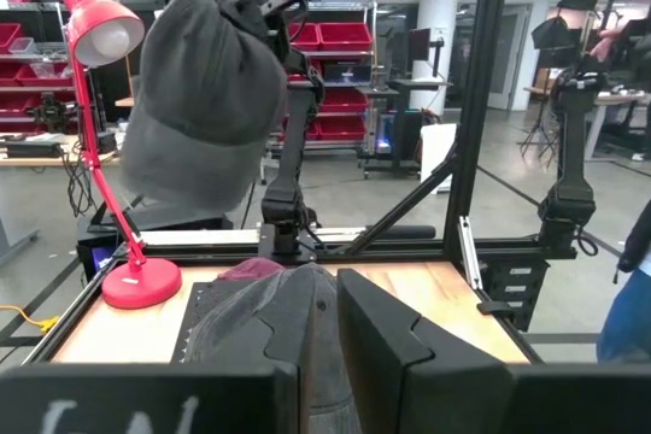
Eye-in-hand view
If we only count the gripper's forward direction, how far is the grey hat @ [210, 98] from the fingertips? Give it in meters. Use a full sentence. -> Projected onto the approach axis, the distance from the fingertips to the grey hat @ [210, 98] comes to 0.29 m.
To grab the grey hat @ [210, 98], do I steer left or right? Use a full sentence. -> With respect to the fingers, the grey hat @ [210, 98] is located on the left.
